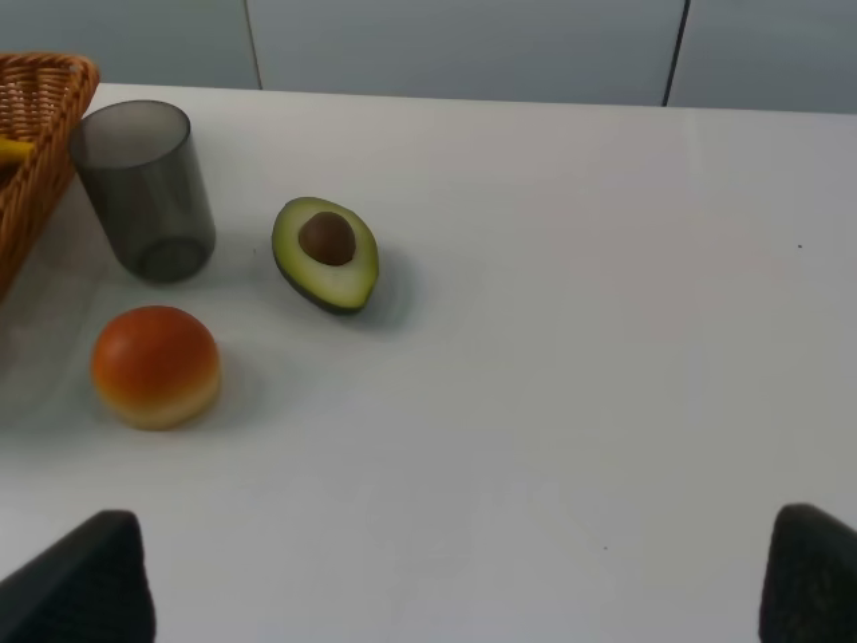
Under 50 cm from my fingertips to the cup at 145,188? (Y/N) Y
